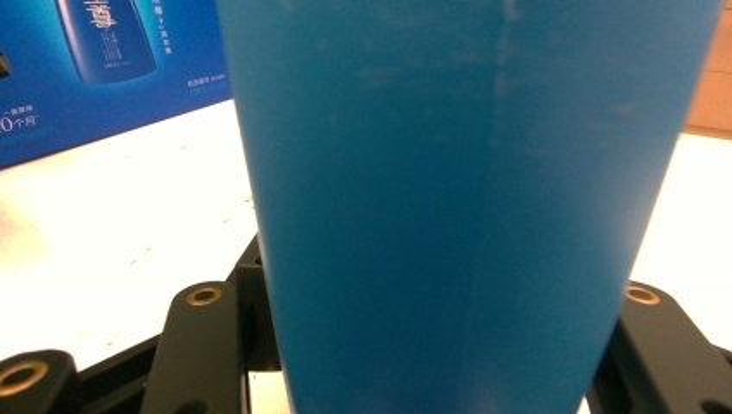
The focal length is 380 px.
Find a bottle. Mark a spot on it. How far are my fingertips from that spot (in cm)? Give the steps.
Where the fingertips would meet: at (395, 228), depth ≈ 11.2 cm
Bottle: at (102, 23), depth ≈ 31.2 cm
Forward = object depth − fingertip depth = 31.2 − 11.2 = 20.0 cm
Right of the fingertips ≈ -22.9 cm
Down from the fingertips ≈ -16.0 cm
Distance = √(forward² + right² + down²) = √(20.0² + (-22.9)² + (-16.0)²) = 34.4 cm
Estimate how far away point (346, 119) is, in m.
0.041
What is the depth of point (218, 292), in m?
0.078
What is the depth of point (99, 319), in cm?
16.0
